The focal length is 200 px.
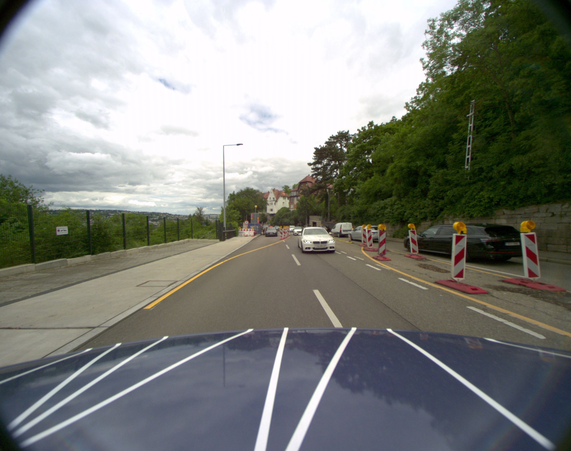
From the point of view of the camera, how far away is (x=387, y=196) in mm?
22840

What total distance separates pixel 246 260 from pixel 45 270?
7.05 m

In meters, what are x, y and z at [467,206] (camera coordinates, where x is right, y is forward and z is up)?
(10.68, 11.85, 1.26)

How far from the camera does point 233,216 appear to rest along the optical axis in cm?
3240

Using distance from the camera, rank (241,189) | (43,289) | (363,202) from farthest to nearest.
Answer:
(241,189) > (363,202) > (43,289)

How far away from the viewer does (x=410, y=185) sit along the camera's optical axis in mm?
17577

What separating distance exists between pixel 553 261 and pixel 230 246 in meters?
16.8

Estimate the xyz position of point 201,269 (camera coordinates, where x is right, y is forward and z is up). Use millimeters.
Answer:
(-3389, 7929, -1636)

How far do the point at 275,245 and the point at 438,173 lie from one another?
13091 millimetres

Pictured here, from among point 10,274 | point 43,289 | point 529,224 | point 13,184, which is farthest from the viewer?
point 13,184

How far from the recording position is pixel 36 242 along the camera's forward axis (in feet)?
23.3

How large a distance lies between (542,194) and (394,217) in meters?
10.8

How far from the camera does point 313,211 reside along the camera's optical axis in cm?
7287

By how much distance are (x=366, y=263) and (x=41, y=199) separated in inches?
895

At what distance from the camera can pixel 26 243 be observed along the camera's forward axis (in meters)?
6.85

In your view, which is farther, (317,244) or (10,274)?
(317,244)

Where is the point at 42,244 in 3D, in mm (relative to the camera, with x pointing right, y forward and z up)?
(-9551, 7858, -647)

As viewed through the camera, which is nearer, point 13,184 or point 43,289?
point 43,289

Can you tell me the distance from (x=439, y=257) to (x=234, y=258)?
10.1 meters

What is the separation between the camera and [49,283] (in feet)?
19.0

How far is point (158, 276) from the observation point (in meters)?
6.75

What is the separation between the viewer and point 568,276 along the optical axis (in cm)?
588
